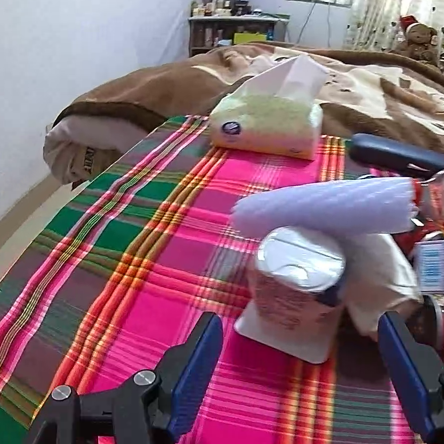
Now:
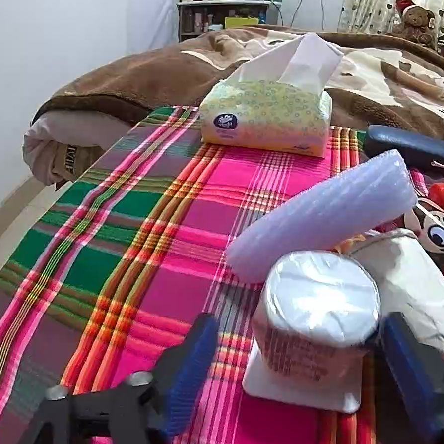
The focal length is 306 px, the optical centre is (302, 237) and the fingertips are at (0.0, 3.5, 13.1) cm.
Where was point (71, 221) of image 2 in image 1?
[100, 201]
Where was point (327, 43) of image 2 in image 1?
[318, 63]
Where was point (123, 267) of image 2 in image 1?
[144, 234]
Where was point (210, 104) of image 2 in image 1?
[217, 115]
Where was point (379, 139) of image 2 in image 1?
[362, 145]
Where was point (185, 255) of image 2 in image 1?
[194, 227]
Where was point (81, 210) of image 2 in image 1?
[108, 193]
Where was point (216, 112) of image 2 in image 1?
[223, 121]
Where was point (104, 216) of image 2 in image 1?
[129, 198]
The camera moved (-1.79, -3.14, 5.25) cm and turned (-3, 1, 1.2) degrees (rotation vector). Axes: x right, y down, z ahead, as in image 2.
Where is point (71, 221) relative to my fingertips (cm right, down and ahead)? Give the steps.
In image 1: (100, 201)
Lens distortion: too large to triangulate
Estimated depth ≈ 19.8 cm
Right of the camera ≈ -19.0 cm
Down from the camera ≈ -1.4 cm
From the fingertips = (right, down, depth) − fingertips = (-19.0, -1.4, 19.8) − (0.0, 3.5, 13.1) = (-19.0, -4.9, 6.7) cm
Would the fingertips close on that exact spot? no
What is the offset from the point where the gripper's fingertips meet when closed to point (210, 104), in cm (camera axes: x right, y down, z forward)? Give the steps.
In image 1: (217, 115)
Lens distortion: too large to triangulate
Estimated depth ≈ 27.6 cm
Right of the camera ≈ -9.3 cm
Down from the camera ≈ -13.3 cm
From the fingertips = (right, down, depth) − fingertips = (-9.3, -13.3, 27.6) − (0.0, 3.5, 13.1) = (-9.3, -16.8, 14.5) cm
Would the fingertips close on that exact spot? no
